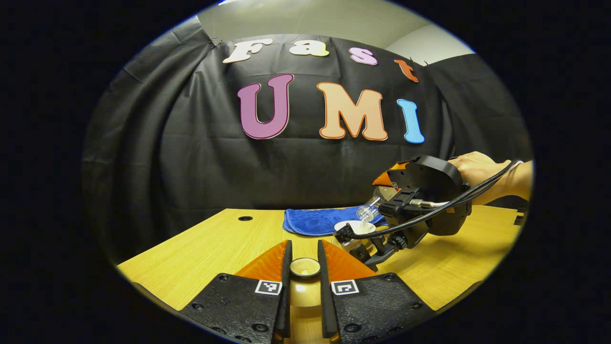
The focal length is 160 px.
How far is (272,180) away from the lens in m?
0.625

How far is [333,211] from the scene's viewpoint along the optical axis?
0.481 meters

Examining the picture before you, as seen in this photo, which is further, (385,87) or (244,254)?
(385,87)

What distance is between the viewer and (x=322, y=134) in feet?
1.992

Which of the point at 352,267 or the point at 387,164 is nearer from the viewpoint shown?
the point at 352,267

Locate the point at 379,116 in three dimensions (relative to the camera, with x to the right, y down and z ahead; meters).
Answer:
(0.364, -0.322, 0.619)

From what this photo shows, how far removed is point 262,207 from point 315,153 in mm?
346

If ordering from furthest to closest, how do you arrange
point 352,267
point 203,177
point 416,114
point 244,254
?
1. point 416,114
2. point 203,177
3. point 244,254
4. point 352,267

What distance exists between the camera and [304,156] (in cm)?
62.2

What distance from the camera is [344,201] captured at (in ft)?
2.127

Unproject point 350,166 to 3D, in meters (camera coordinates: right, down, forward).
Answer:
(0.200, -0.046, 0.634)

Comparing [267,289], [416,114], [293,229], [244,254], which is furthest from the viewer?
[416,114]

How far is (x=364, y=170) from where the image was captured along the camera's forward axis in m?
0.638

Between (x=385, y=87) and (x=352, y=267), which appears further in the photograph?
(x=385, y=87)

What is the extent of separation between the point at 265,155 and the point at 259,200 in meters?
0.218

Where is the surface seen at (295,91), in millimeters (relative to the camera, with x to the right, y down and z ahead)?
(-40, -427, 594)

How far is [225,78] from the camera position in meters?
0.573

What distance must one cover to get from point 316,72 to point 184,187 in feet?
2.875

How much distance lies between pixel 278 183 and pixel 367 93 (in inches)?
25.61

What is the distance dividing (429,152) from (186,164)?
1.256m

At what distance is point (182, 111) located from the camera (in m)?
0.505

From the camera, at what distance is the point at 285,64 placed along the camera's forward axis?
22.99 inches

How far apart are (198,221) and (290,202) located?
17.94 inches
